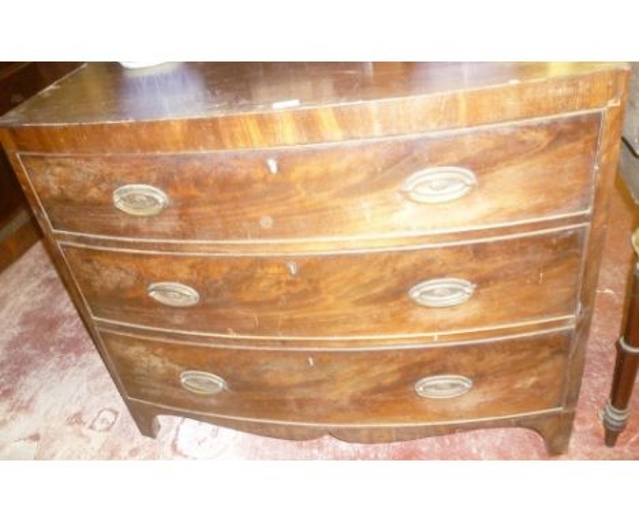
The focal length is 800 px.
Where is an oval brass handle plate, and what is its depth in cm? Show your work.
Pixel: (438, 185)
Edges: (402, 190), (475, 179)
Size in pixels = √((475 − 402)² + (190 − 179)²) = 74 px
Actual size ≈ 11.5 cm
Distance = focal length × actual size / size in pixels = 800 × 11.5 / 74 = 124.3 cm
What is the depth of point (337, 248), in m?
1.32
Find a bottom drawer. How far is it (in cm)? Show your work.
Pixel: (347, 380)
Edges: (118, 372), (560, 380)
Size in pixels = √((560 − 118)² + (380 − 372)²) = 442 px
Actual size ≈ 83.6 cm
Distance = focal length × actual size / size in pixels = 800 × 83.6 / 442 = 151.3 cm
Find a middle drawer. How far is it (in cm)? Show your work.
Pixel: (336, 289)
Edges: (86, 293), (578, 280)
Size in pixels = √((578 − 86)² + (293 − 280)²) = 492 px
Actual size ≈ 84.7 cm
Distance = focal length × actual size / size in pixels = 800 × 84.7 / 492 = 137.7 cm
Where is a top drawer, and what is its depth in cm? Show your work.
Pixel: (328, 187)
Edges: (41, 200), (590, 171)
Size in pixels = √((590 − 41)² + (200 − 171)²) = 550 px
Actual size ≈ 86.4 cm
Distance = focal length × actual size / size in pixels = 800 × 86.4 / 550 = 125.7 cm
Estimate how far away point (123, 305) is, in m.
1.52
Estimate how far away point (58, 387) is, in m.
2.06
